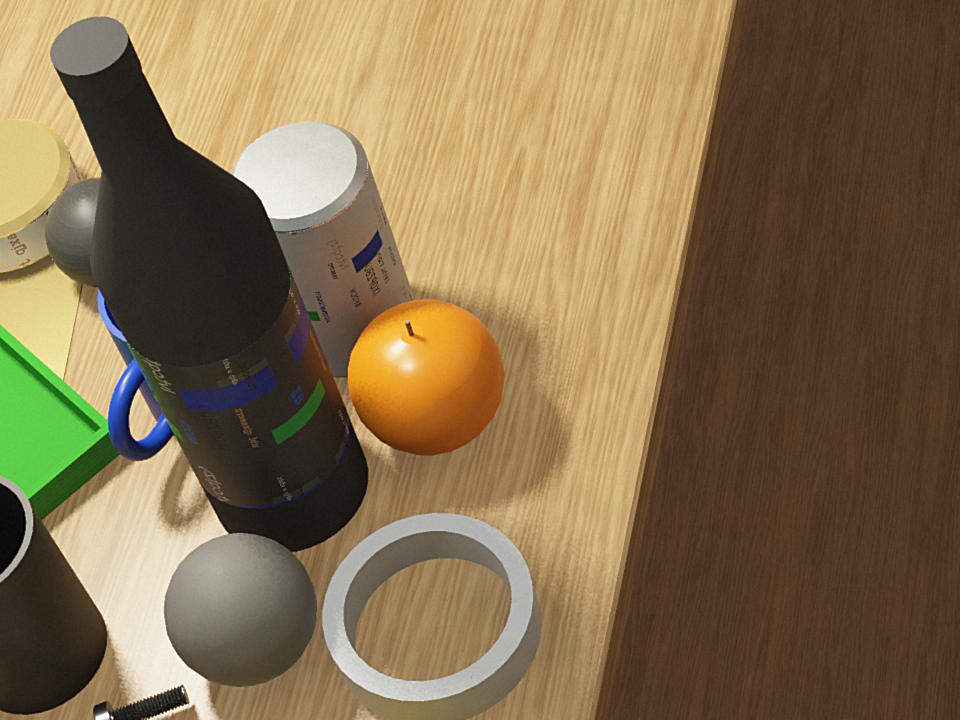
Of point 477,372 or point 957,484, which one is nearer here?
point 477,372

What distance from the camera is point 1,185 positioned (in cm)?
114.9

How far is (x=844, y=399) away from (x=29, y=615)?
112.6cm

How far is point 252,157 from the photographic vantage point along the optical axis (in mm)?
1008

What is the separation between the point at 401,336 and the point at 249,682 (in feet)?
0.561

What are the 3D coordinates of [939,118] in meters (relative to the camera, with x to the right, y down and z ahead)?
(0.444, -0.233, 2.111)

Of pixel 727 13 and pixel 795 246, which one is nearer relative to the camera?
pixel 727 13

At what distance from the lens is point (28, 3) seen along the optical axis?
1285mm

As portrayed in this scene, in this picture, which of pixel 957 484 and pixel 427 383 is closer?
pixel 427 383

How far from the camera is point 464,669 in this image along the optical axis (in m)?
0.942

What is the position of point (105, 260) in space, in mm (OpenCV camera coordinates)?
(-150, -40, 878)

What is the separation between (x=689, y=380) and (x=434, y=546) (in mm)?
1009

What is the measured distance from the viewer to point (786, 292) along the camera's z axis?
79.56 inches

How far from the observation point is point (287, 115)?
1192 mm

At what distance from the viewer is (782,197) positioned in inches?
82.21

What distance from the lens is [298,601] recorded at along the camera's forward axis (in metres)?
0.950

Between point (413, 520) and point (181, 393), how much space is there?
13.2 cm
